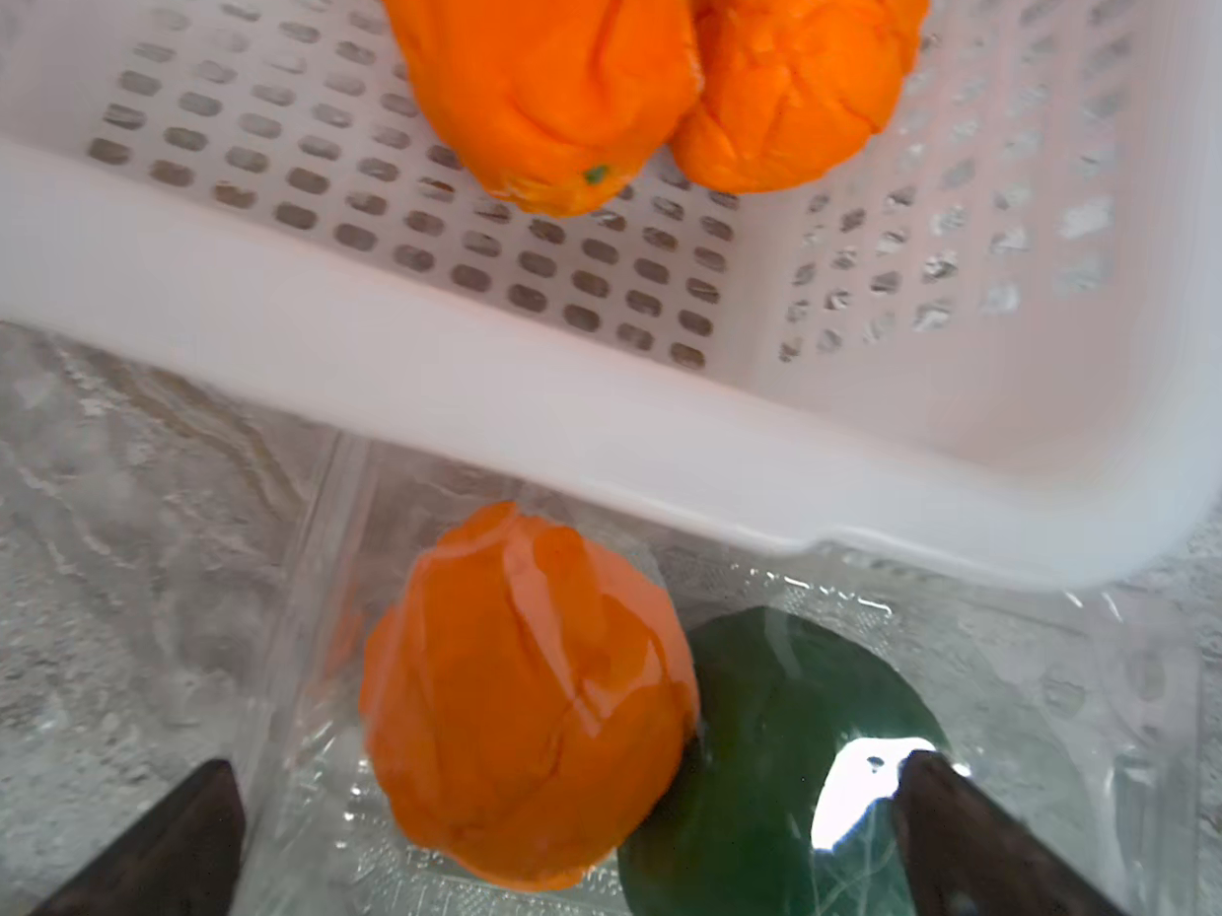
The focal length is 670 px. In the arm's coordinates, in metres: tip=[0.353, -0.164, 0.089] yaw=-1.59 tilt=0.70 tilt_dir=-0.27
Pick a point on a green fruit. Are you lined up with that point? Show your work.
Green fruit: pixel (778, 801)
Going straight down, the gripper lands at: (559, 761)
Error right in the image ≈ 0.037 m
Error up in the image ≈ -0.007 m
Image right, in the arm's axes = (cos(yaw), sin(yaw)) = (cos(-1.59), sin(-1.59)) = (-0.019, -1.000)
Image up, in the arm's axes = (-sin(yaw), cos(yaw)) = (1.000, -0.019)
Move = error right · image right + error up · image up = 0.037 · (-0.019, -1.000) + (-0.007) · (1.000, -0.019) = (-0.008, -0.037) m
New position = tip + move = (0.353, -0.164) + (-0.008, -0.037) = (0.345, -0.201) m
Distance to move = √((-0.008)² + (-0.037)²) = 0.038 m
Lined up (within 0.02 m)? 0.038 ≥ 0.02, so no
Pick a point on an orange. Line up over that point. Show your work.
Orange: pixel (522, 697)
Going straight down, the gripper lands at: (559, 761)
Error right in the image ≈ -0.006 m
Error up in the image ≈ 0.009 m
Image right, in the arm's axes = (cos(yaw), sin(yaw)) = (cos(-1.59), sin(-1.59)) = (-0.019, -1.000)
Image up, in the arm's axes = (-sin(yaw), cos(yaw)) = (1.000, -0.019)
Move = error right · image right + error up · image up = -0.006 · (-0.019, -1.000) + 0.009 · (1.000, -0.019) = (0.009, 0.006) m
New position = tip + move = (0.353, -0.164) + (0.009, 0.006) = (0.362, -0.158) m
Distance to move = √(0.009² + 0.006²) = 0.011 m
Lined up already (within 0.02 m)? 0.011 < 0.02, so yes
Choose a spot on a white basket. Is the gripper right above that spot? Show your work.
White basket: pixel (453, 362)
Going straight down, the gripper lands at: (559, 761)
Error right in the image ≈ -0.019 m
Error up in the image ≈ 0.050 m
Image right, in the arm's axes = (cos(yaw), sin(yaw)) = (cos(-1.59), sin(-1.59)) = (-0.019, -1.000)
Image up, in the arm's axes = (-sin(yaw), cos(yaw)) = (1.000, -0.019)
Move = error right · image right + error up · image up = -0.019 · (-0.019, -1.000) + 0.050 · (1.000, -0.019) = (0.050, 0.018) m
New position = tip + move = (0.353, -0.164) + (0.050, 0.018) = (0.403, -0.146) m
Distance to move = √(0.050² + 0.018²) = 0.053 m
Lined up (within 0.02 m)? 0.053 ≥ 0.02, so no
